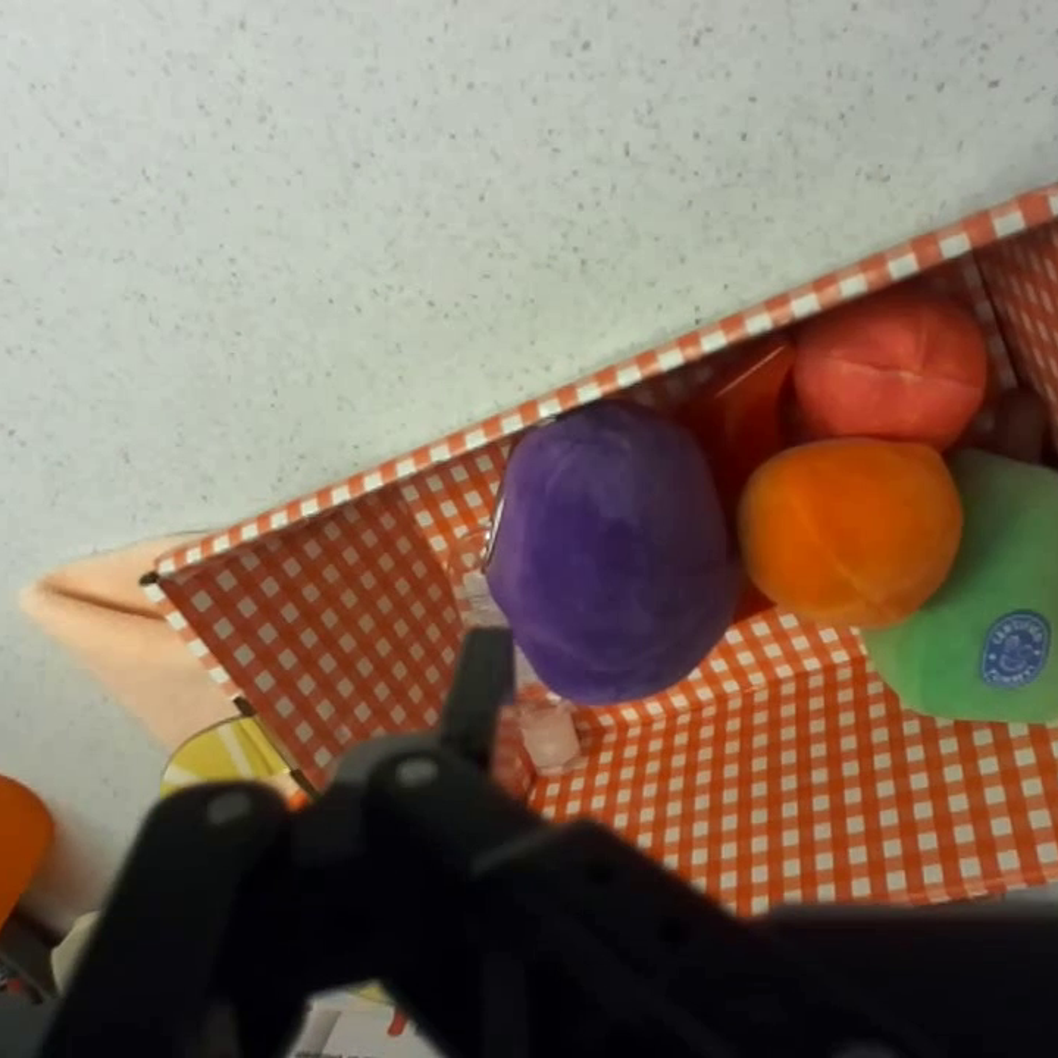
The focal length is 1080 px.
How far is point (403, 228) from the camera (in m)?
0.349
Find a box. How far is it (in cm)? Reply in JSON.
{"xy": [808, 795], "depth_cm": 35.2}
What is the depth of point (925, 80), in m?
0.292
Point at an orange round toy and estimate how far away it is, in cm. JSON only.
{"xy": [848, 501], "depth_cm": 26.4}
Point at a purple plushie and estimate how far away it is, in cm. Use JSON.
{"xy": [613, 567], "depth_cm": 25.7}
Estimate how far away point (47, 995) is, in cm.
58.9
